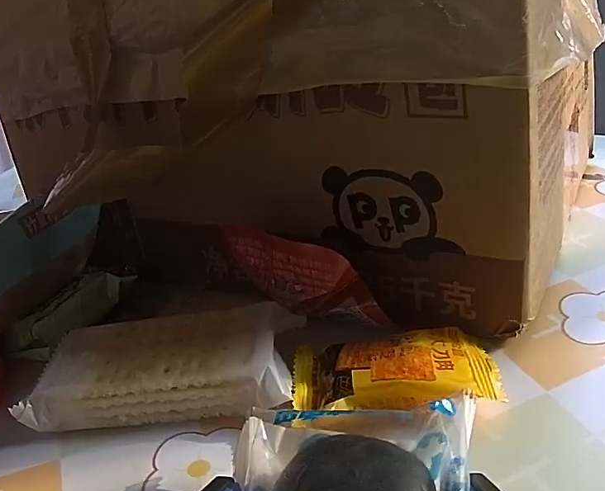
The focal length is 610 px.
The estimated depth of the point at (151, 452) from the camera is 0.205 m.
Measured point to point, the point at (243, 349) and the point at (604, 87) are 1.399 m apart.
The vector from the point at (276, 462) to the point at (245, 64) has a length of 0.131 m.
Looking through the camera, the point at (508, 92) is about 0.179 m away.
